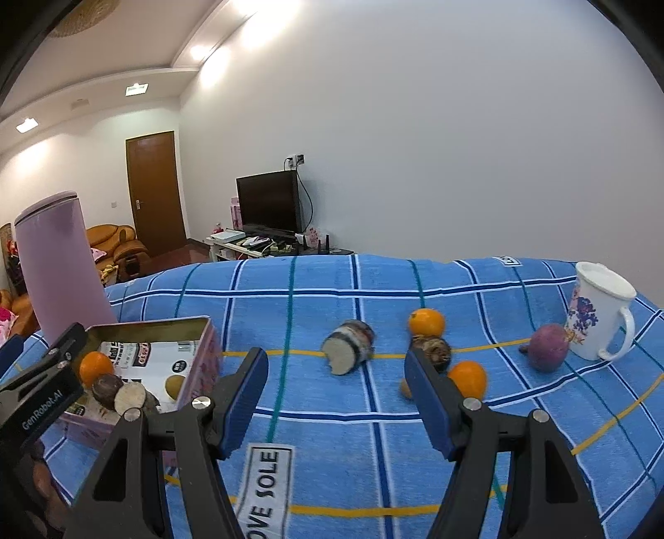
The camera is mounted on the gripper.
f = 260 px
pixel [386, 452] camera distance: 6 inches.
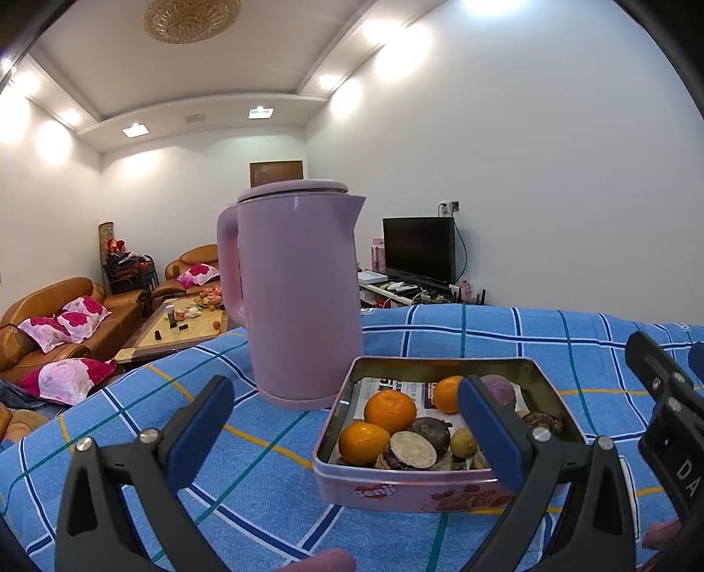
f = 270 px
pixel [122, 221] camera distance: 118 inches.
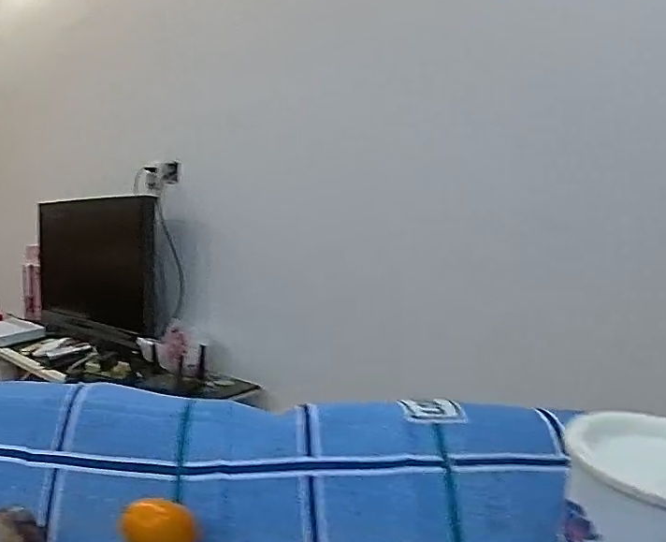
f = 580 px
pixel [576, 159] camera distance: 44 inches.
